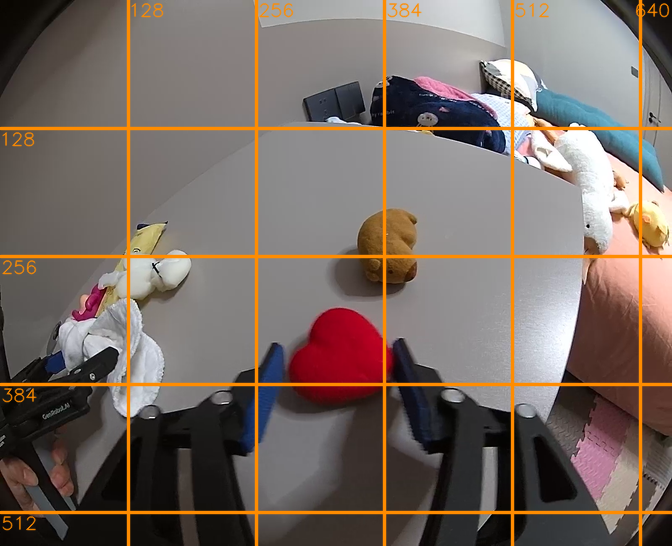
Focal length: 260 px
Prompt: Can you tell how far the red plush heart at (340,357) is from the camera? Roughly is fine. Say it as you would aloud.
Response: eleven centimetres

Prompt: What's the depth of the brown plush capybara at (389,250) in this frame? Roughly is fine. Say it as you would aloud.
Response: fourteen centimetres

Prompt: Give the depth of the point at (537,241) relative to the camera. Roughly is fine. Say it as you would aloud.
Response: fifteen centimetres

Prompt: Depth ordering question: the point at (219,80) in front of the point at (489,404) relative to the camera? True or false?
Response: false

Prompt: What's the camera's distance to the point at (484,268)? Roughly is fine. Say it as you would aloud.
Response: fifteen centimetres

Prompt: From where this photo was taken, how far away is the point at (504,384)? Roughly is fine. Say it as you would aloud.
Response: ten centimetres

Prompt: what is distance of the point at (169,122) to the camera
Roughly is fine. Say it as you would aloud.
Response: twenty-seven centimetres

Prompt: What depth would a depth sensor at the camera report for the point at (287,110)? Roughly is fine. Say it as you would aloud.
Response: forty-one centimetres

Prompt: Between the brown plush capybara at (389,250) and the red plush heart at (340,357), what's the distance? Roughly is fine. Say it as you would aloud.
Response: six centimetres

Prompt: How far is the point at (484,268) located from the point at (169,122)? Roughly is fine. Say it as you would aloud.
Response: forty-four centimetres

